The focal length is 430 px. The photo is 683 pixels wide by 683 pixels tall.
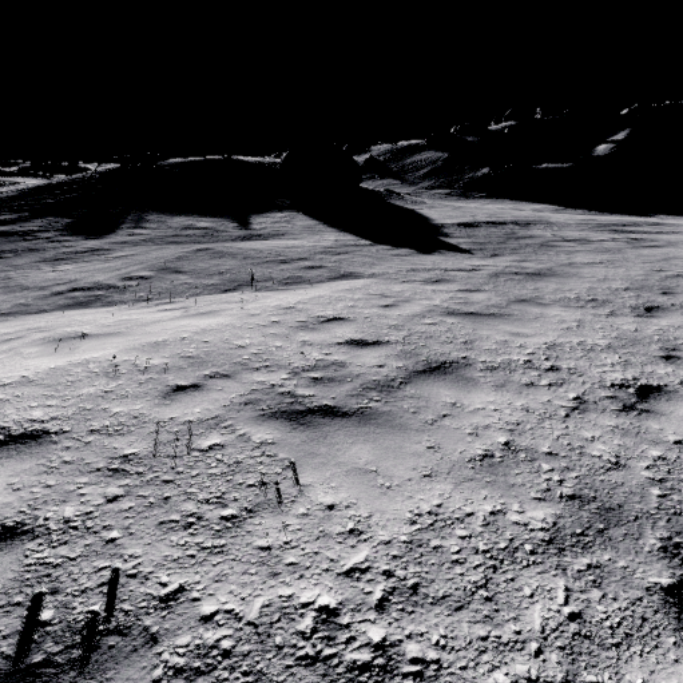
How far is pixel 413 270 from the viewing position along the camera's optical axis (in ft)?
35.4

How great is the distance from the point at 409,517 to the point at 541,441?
5.04 ft

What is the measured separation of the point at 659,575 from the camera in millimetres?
2254

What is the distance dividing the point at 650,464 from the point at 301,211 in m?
20.9

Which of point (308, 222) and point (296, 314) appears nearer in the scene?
point (296, 314)

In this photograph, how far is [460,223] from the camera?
19412 mm

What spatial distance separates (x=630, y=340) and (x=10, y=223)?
78.2ft

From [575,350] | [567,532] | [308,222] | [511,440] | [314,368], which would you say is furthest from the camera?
[308,222]

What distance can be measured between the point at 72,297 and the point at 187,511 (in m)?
9.07

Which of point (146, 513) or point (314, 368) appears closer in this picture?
point (146, 513)

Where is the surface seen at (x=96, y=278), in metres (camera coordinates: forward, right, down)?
(11.21, -6.07, -1.53)

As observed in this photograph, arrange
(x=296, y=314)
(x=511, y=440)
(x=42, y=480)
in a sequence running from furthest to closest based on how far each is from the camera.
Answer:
(x=296, y=314) → (x=511, y=440) → (x=42, y=480)

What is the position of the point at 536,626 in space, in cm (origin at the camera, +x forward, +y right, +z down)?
(195, 96, 140)

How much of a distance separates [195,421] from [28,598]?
1742mm

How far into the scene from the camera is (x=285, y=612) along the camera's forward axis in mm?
2013

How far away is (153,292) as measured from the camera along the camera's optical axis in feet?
32.9

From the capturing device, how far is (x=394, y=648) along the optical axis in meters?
1.85

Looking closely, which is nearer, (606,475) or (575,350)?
(606,475)

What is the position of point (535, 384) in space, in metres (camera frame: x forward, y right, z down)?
(4.56, 2.14, 0.48)

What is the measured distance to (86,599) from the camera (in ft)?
6.82

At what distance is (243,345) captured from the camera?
5442mm

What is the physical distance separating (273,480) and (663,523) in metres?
2.64

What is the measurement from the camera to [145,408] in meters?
3.91
